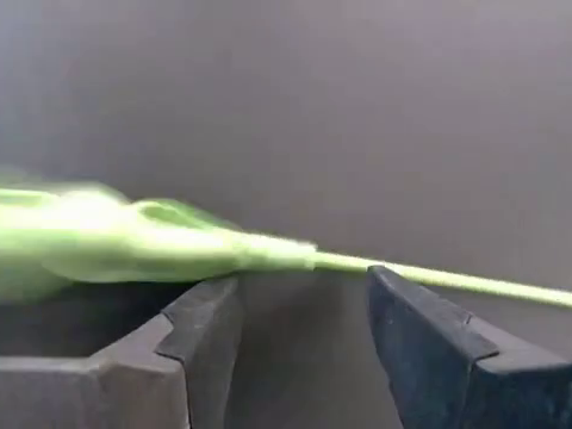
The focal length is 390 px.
The camera is separated from the spot at x=448, y=260 by 13.9 centimetres.
The straight-line distance between the spot at x=57, y=297 and the spot at x=453, y=203 is 13.3 centimetres.
The camera sees the spot at x=148, y=182 at a depth of 11.3 centimetres.
As far as I can tell, the spot at x=322, y=377 is 12.2 centimetres from the camera.
